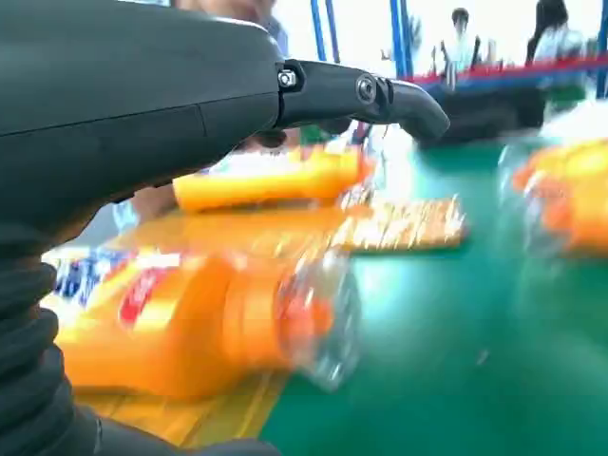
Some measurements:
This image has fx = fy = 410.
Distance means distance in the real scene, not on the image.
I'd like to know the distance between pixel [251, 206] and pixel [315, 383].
36.0 cm
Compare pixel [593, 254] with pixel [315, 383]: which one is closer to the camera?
Pixel [315, 383]
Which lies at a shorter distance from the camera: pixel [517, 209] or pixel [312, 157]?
Pixel [517, 209]
